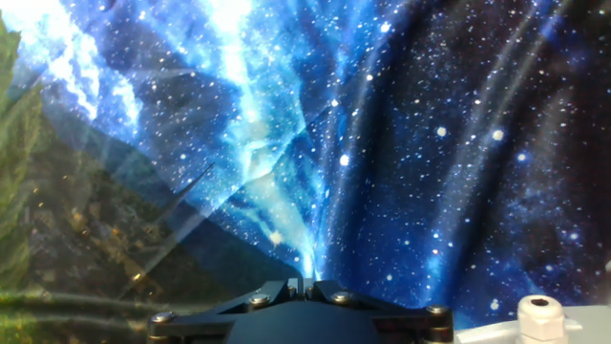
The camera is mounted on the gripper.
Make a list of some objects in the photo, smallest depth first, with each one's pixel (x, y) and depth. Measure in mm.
- white plastic nut: [541, 318], 256 mm
- galaxy print fabric: [455, 154], 401 mm

